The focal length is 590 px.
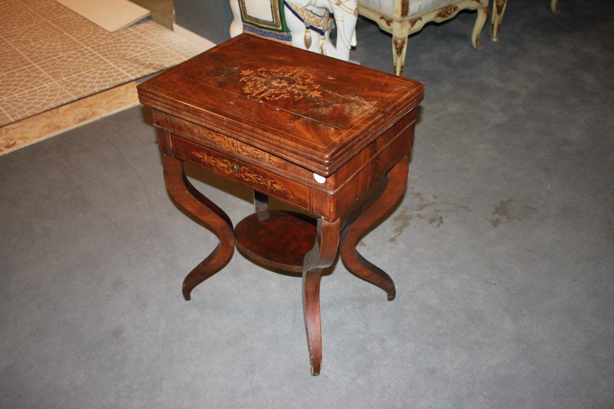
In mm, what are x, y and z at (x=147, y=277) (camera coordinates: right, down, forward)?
(-609, 280, 2242)

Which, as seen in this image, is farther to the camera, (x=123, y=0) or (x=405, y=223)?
(x=123, y=0)

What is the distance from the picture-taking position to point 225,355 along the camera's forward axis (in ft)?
6.41

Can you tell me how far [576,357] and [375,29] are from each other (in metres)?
2.62

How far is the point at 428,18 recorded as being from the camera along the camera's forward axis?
128 inches

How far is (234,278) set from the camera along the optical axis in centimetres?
223

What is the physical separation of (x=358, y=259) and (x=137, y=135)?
62.0 inches

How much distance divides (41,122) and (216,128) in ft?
6.68

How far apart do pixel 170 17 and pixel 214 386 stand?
297 centimetres

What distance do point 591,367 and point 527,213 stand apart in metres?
0.75

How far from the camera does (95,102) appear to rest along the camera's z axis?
130 inches

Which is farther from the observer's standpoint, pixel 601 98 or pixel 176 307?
pixel 601 98

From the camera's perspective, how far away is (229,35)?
3.30 m

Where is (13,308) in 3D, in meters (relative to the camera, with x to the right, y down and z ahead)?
(-1.07, 0.38, 2.14)

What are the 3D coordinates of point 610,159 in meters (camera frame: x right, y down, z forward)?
(1.40, -0.21, 2.71)

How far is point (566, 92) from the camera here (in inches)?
126

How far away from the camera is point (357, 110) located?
1513mm

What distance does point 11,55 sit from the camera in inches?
150

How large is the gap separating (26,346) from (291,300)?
0.92m

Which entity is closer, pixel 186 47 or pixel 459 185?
pixel 459 185

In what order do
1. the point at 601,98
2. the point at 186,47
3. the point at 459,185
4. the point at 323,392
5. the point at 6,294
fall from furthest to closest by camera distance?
the point at 186,47, the point at 601,98, the point at 459,185, the point at 6,294, the point at 323,392

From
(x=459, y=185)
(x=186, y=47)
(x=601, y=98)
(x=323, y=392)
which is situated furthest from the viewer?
(x=186, y=47)

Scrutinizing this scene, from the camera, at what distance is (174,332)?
6.68 feet
